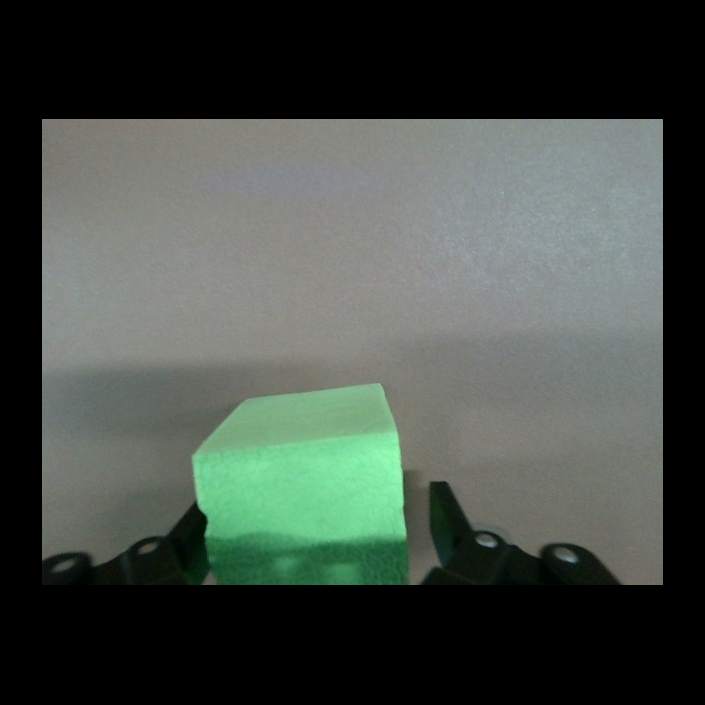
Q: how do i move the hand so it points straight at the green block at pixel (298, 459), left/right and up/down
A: 0.6 centimeters to the left, 3.4 centimeters up
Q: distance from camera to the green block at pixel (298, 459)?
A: 11.1 centimeters
